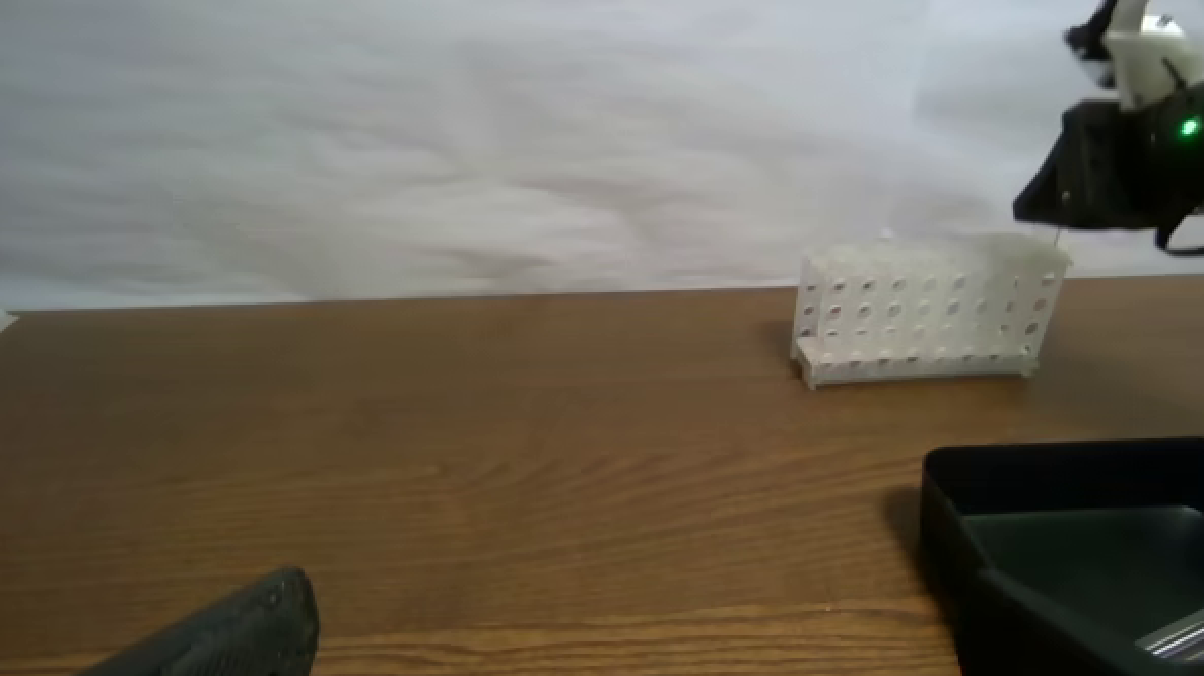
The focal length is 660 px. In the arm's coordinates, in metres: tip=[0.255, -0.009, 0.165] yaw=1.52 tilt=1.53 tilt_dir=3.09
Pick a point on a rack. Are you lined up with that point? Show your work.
Rack: at (930, 311)
Where the gripper would land, going straight down: below the image
Error right in the image ≈ 0.201 m
Error up in the image ≈ 0.365 m
Image right, in the arm's axes = (cos(yaw), sin(yaw)) = (cos(1.52), sin(1.52)) = (0.051, 0.999)
Image up, in the arm's axes = (-sin(yaw), cos(yaw)) = (-0.999, 0.051)
Move = error right · image right + error up · image up = 0.201 · (0.051, 0.999) + 0.365 · (-0.999, 0.051) = (-0.354, 0.219) m
New position = tip + move = (0.255, -0.009) + (-0.354, 0.219) = (-0.099, 0.210) m
Length of the move = √((-0.354)² + 0.219²) = 0.416 m
Lined up (within 0.02 m)? 0.416 ≥ 0.02, so no
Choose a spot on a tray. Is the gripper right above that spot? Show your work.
Tray: at (1071, 506)
Where the gripper would land, going straight down: below the image
Error right in the image ≈ 0.235 m
Error up in the image ≈ 0.218 m
Image right, in the arm's axes = (cos(yaw), sin(yaw)) = (cos(1.52), sin(1.52)) = (0.051, 0.999)
Image up, in the arm's axes = (-sin(yaw), cos(yaw)) = (-0.999, 0.051)
Move = error right · image right + error up · image up = 0.235 · (0.051, 0.999) + 0.218 · (-0.999, 0.051) = (-0.206, 0.246) m
New position = tip + move = (0.255, -0.009) + (-0.206, 0.246) = (0.049, 0.237) m
Length of the move = √((-0.206)² + 0.246²) = 0.321 m
Lined up (within 0.02 m)? 0.321 ≥ 0.02, so no
